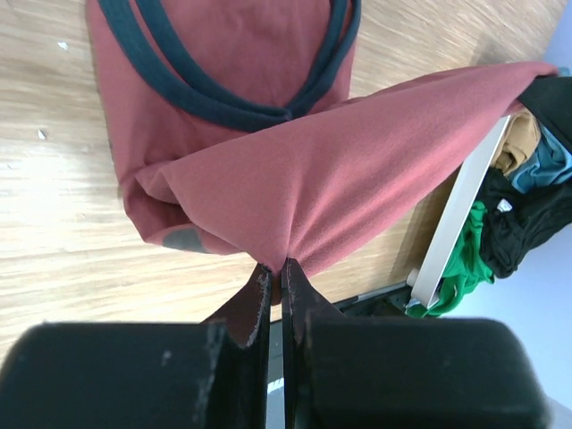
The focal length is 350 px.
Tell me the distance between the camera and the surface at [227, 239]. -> Roughly 15.6 centimeters.
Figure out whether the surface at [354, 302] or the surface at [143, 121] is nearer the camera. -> The surface at [143, 121].
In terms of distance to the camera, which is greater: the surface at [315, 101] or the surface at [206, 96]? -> The surface at [315, 101].
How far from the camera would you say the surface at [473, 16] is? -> Roughly 42.8 centimeters.
